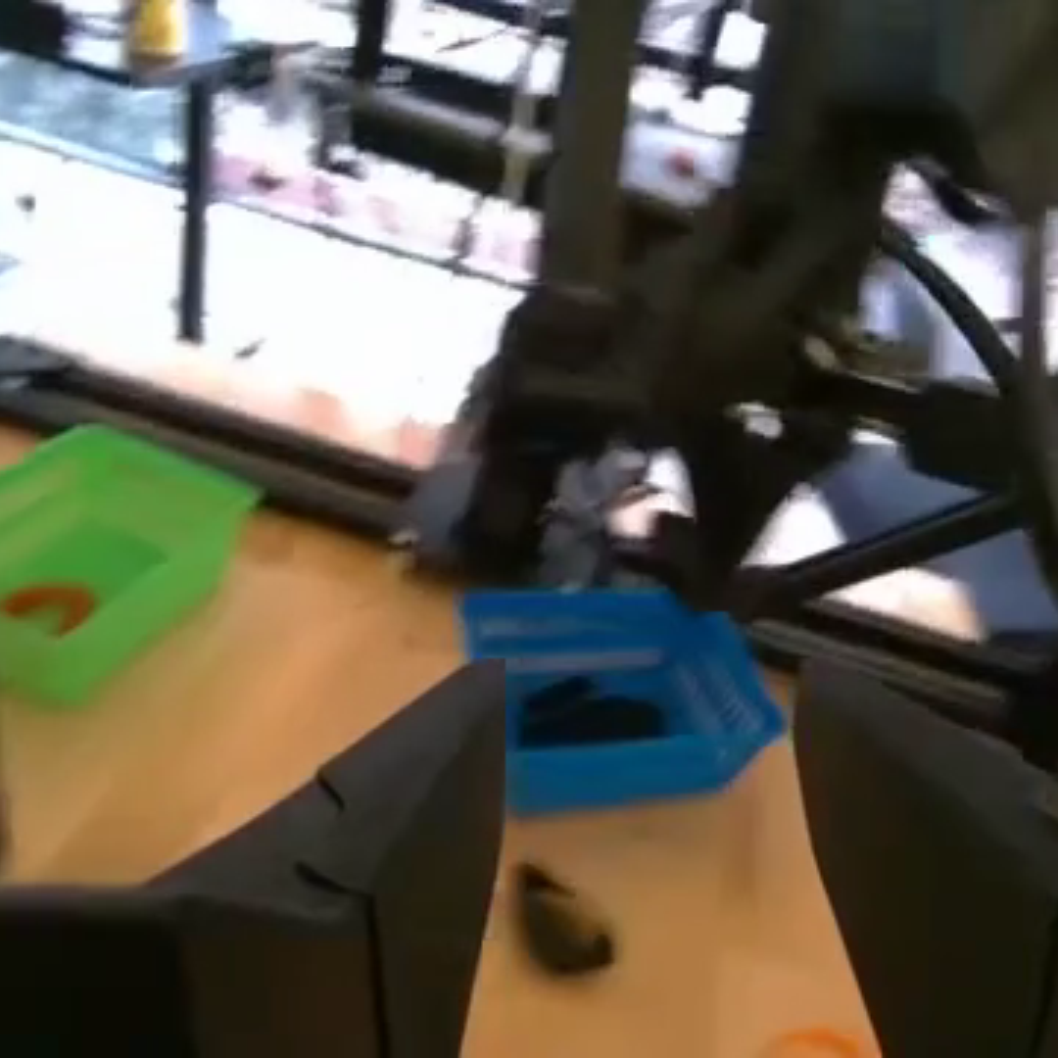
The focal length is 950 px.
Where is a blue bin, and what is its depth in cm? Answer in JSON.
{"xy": [659, 656], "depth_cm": 56.2}
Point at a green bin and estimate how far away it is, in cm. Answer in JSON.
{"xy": [113, 518], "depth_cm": 55.2}
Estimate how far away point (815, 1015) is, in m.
0.414
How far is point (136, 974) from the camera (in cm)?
3.5
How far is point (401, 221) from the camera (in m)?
2.955
